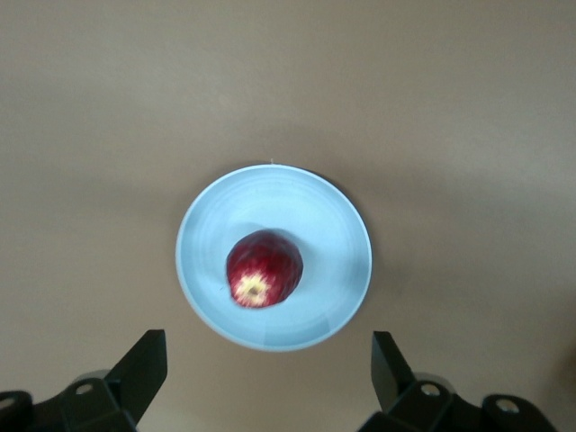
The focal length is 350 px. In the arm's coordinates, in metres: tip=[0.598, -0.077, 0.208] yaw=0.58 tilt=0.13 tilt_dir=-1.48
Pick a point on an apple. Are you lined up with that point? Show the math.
Apple: pixel (265, 265)
Spot straight below the gripper: (289, 253)
Offset right in the image: about -0.020 m
Offset up in the image: about -0.003 m
Image right, in the arm's axes = (cos(yaw), sin(yaw)) = (cos(0.58), sin(0.58)) = (0.836, 0.548)
Image up, in the arm's axes = (-sin(yaw), cos(yaw)) = (-0.548, 0.836)
Move = offset right * image right + offset up * image up = -0.020 * (0.836, 0.548) + (-0.003) * (-0.548, 0.836) = (-0.015, -0.013) m
Goal = tip + move = (0.598, -0.077) + (-0.015, -0.013) = (0.583, -0.090) m
Distance to move = sqrt((-0.015)^2 + (-0.013)^2) = 0.01985 m
Lined up (within 0.02 m)? 0.01985 < 0.02, so yes
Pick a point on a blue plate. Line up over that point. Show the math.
Blue plate: pixel (289, 200)
Spot straight below the gripper: (289, 253)
Offset right in the image: about -0.003 m
Offset up in the image: about 0.043 m
Image right, in the arm's axes = (cos(yaw), sin(yaw)) = (cos(0.58), sin(0.58)) = (0.836, 0.548)
Image up, in the arm's axes = (-sin(yaw), cos(yaw)) = (-0.548, 0.836)
Move = offset right * image right + offset up * image up = -0.003 * (0.836, 0.548) + 0.043 * (-0.548, 0.836) = (-0.026, 0.034) m
Goal = tip + move = (0.598, -0.077) + (-0.026, 0.034) = (0.572, -0.043) m
Distance to move = sqrt((-0.026)^2 + 0.034^2) = 0.043 m
Lined up to begin with (within 0.02 m)? 0.043 >= 0.02, so no
